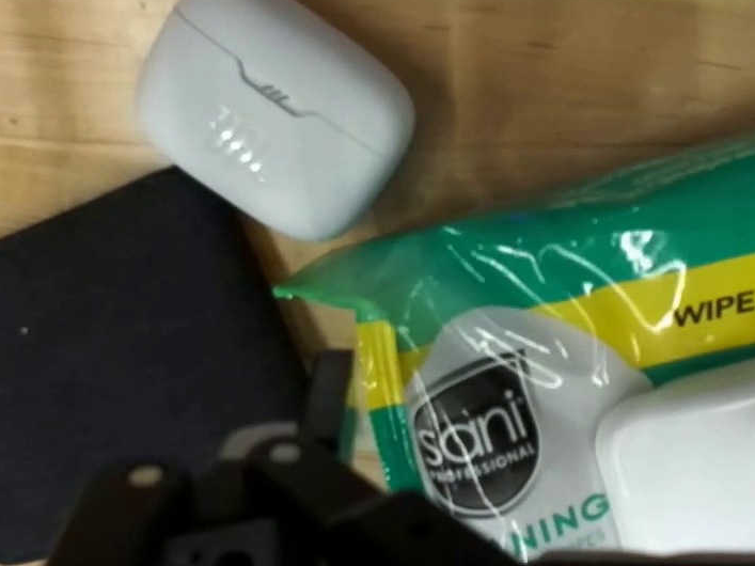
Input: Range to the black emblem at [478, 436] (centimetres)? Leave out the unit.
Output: 16
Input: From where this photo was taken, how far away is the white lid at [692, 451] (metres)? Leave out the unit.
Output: 0.16
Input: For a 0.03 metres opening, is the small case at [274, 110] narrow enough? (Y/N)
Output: N
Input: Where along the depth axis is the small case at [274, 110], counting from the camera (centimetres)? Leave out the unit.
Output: 18
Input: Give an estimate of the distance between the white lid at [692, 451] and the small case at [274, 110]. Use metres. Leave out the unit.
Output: 0.12
